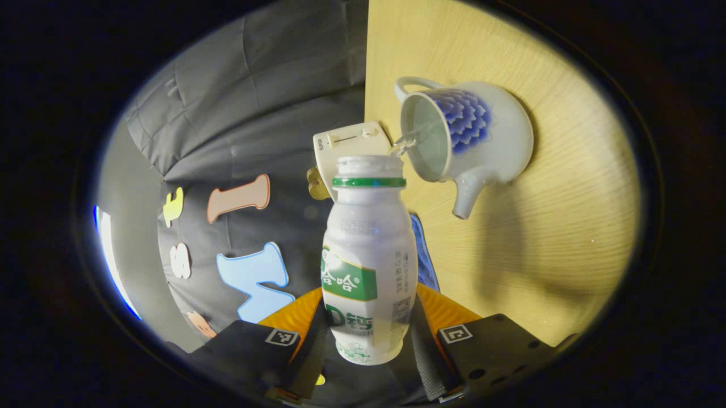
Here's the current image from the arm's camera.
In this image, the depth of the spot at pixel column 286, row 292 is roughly 493 mm.
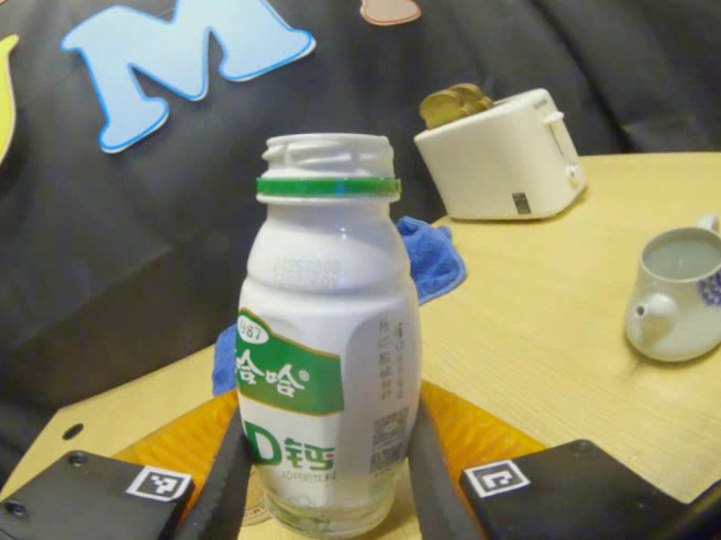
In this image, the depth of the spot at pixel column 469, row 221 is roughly 577 mm.
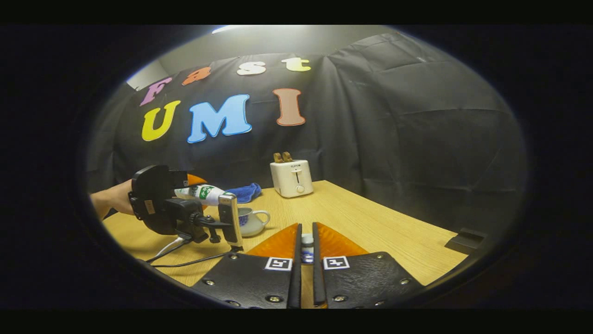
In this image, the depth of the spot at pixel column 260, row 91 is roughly 738 mm.
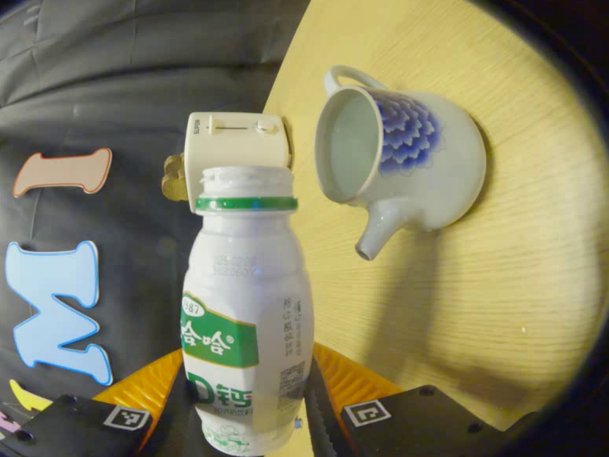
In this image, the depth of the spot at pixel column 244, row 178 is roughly 81 mm.
